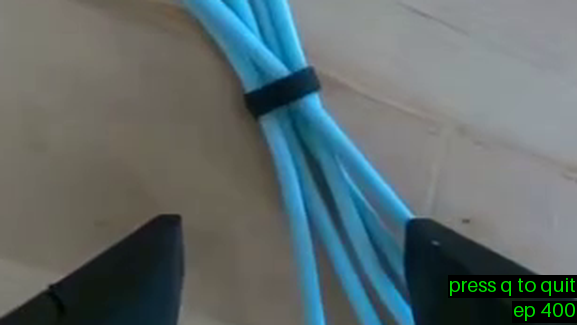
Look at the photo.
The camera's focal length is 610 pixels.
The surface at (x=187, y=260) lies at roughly 11.2 centimeters from the camera.
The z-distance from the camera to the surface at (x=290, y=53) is 11.0 centimeters.
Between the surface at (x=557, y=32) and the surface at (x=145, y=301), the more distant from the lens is the surface at (x=557, y=32).
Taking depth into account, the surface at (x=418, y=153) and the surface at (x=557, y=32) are 3.8 centimeters apart.
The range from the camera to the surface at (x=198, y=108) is 11.1 centimeters.
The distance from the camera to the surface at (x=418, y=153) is 12.1 centimeters.
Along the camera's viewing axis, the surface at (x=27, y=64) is 10.4 centimeters out.
